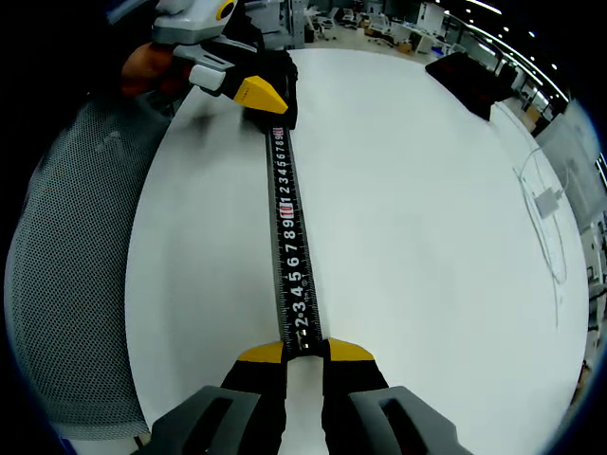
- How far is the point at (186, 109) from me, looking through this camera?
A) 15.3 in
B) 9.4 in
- B
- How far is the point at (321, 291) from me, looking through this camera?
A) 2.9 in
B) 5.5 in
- B
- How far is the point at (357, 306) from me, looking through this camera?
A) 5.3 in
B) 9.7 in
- A
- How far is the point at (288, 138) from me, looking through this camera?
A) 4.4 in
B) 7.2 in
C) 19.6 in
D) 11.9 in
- B
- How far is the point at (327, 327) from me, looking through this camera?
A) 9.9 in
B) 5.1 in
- B
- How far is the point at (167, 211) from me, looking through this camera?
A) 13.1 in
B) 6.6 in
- B
